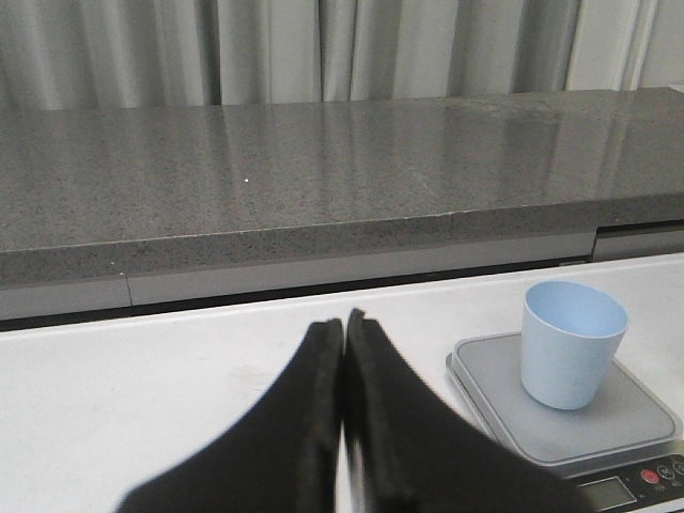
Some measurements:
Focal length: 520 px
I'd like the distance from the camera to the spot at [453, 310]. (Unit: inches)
23.9in

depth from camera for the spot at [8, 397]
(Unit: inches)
19.0in

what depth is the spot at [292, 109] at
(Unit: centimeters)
109.3cm

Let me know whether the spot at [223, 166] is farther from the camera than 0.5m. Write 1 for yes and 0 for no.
1

